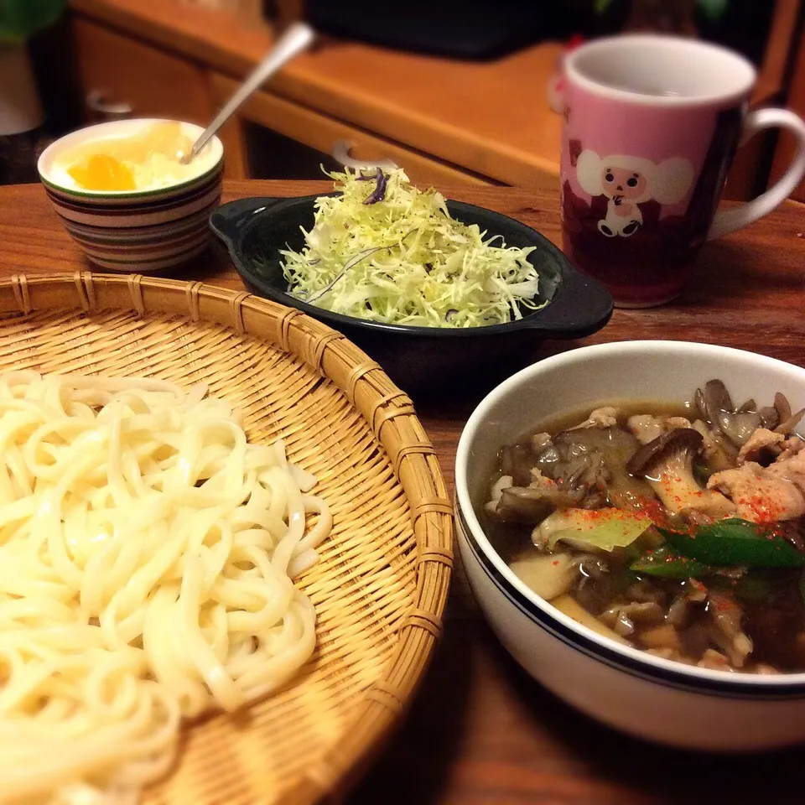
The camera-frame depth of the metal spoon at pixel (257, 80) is 65.9 centimeters.
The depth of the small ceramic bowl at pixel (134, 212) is 61.7 centimeters.
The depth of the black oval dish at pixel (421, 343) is 53.7 centimeters.
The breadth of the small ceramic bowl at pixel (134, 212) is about 8.7 centimeters.
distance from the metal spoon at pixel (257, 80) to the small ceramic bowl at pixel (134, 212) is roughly 10.8 centimeters
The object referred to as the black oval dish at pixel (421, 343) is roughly 18.7 centimeters long.
